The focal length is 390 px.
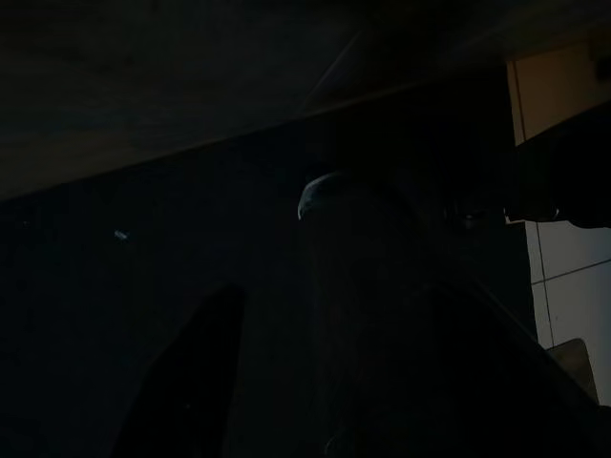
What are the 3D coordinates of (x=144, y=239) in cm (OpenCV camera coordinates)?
(-24.5, 1.6, 58.5)

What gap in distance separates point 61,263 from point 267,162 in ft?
1.131

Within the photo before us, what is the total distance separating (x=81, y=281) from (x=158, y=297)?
117 millimetres

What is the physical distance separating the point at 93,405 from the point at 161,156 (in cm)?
40.9

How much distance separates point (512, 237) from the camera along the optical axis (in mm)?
627

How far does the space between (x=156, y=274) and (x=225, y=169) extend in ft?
0.638

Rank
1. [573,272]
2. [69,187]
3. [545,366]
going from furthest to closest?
[573,272] → [69,187] → [545,366]

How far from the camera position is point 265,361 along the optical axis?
2.021 feet

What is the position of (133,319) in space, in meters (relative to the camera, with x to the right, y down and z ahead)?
(-0.270, 0.140, 0.602)

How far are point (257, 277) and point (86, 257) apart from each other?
258mm

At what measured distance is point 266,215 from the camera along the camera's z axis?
1.956 feet

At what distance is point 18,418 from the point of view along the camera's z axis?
1.978 feet

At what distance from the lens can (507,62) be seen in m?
0.547

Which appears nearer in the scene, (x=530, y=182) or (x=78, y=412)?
(x=530, y=182)

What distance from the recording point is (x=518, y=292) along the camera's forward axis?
640 mm

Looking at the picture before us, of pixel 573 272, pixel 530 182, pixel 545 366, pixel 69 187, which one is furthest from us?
pixel 573 272

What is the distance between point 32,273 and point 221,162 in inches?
12.90

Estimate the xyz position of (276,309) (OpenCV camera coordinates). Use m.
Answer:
(-0.049, 0.127, 0.614)

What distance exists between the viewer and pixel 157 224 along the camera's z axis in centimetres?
58.4

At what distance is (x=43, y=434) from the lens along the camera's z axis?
0.614 meters

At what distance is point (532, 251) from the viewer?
0.709 m

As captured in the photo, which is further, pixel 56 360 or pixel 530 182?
pixel 56 360

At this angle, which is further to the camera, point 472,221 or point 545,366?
point 472,221
